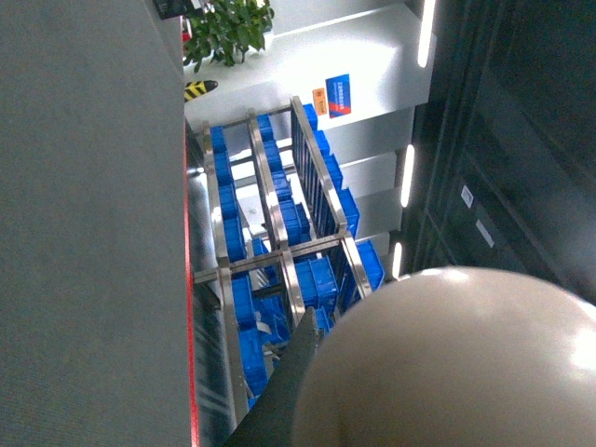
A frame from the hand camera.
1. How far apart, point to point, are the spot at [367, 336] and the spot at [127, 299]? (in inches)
Roughly 18.5 inches.
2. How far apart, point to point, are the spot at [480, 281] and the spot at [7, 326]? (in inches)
Roughly 13.3 inches.
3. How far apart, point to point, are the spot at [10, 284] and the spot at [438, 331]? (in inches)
Roughly 13.5 inches.
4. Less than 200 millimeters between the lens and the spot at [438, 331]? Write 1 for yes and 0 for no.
1
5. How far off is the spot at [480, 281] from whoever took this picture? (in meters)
I'd estimate 0.084 meters.
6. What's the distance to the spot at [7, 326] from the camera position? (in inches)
11.1 inches from the camera.
